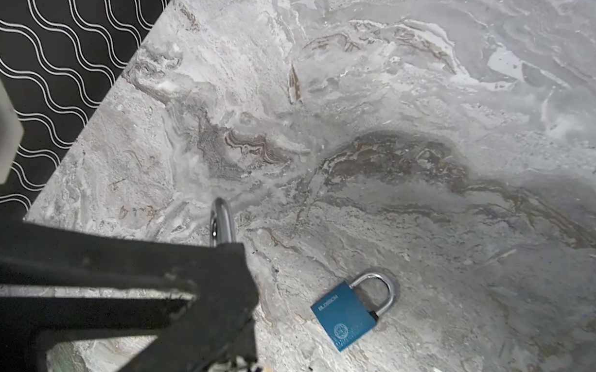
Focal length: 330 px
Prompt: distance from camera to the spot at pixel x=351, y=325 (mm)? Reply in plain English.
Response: 249 mm, roughly.

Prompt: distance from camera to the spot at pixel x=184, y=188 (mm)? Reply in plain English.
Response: 357 mm, roughly.

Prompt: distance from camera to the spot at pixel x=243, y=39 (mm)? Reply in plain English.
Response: 428 mm, roughly.

